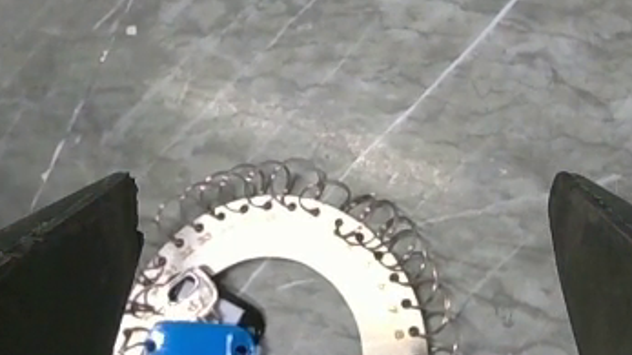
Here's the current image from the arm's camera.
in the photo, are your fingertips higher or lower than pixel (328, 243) higher
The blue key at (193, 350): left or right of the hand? left
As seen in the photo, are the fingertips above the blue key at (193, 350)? yes
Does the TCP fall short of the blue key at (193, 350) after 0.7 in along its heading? yes
